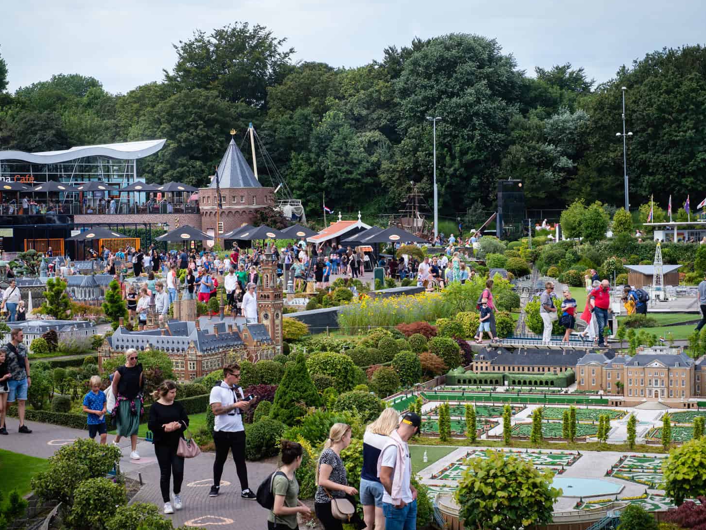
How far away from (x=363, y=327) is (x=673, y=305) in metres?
10.4

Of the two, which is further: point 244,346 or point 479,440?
point 244,346

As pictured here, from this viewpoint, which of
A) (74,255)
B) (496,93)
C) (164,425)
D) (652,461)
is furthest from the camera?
(496,93)

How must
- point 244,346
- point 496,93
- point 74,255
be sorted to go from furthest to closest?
1. point 496,93
2. point 74,255
3. point 244,346

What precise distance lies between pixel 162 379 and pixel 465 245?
30938mm

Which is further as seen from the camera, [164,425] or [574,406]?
[574,406]

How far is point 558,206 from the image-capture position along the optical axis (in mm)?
62425

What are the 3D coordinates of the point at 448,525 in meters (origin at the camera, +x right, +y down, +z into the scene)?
(1.09, 2.97, 11.39)

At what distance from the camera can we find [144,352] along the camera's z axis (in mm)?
19903

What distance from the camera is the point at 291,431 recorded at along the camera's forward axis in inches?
525

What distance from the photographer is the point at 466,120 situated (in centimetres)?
6230

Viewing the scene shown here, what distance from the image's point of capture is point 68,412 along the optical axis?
1739 cm

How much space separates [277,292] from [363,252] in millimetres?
21889

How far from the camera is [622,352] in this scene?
835 inches

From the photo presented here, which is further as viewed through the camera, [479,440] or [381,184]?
[381,184]

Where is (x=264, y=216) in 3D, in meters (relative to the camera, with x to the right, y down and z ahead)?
(-5.24, -2.89, 59.02)

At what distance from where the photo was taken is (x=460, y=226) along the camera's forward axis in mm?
62285

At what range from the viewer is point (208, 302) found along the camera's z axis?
30760 millimetres

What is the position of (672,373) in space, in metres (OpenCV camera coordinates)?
(6.02, 2.04, 18.93)

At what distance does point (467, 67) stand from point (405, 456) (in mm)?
54962

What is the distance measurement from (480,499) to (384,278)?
85.3ft

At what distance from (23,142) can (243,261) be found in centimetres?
4004

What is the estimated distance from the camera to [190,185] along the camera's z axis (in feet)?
214
